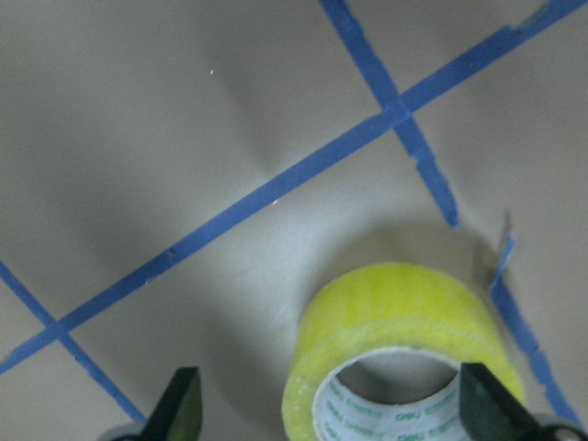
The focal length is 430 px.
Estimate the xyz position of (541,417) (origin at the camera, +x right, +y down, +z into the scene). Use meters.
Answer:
(0.140, 0.111, 0.241)

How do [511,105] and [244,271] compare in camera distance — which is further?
[244,271]

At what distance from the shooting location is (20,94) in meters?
0.211

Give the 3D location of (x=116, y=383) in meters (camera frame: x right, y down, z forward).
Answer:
(-0.117, 0.106, 0.278)

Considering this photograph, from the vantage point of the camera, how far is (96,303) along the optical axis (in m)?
0.255

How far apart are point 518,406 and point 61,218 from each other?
23.1cm

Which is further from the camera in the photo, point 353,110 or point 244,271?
point 244,271

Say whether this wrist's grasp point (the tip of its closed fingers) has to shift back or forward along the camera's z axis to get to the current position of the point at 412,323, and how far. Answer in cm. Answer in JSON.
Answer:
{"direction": "forward", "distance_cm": 1.9}

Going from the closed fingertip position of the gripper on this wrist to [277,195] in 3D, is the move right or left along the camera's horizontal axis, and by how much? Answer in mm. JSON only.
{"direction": "left", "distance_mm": 21}

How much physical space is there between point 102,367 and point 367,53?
0.245 meters

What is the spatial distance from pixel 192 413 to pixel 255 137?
4.85 inches

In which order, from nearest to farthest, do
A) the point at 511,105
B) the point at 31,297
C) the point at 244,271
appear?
1. the point at 511,105
2. the point at 244,271
3. the point at 31,297

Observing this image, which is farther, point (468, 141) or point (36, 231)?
point (36, 231)

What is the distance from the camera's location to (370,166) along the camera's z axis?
0.202 m

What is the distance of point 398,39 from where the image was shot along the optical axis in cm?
18.0

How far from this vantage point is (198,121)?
0.205 meters

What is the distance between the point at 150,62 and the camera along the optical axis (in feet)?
0.646

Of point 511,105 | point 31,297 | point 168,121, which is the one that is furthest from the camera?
point 31,297

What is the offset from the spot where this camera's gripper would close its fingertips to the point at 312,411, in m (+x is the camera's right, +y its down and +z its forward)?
(-0.004, 0.032, 0.042)

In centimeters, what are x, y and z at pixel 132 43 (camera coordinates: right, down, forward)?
(-7.4, -8.2, 19.5)

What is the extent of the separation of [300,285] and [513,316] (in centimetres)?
11.2

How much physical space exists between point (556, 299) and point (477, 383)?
11.3 cm

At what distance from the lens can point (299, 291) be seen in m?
0.233

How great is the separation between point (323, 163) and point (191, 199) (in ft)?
0.234

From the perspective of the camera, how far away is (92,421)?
29.5 centimetres

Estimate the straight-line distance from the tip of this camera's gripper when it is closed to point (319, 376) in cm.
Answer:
3.6

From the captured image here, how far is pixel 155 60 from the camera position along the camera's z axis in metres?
0.196
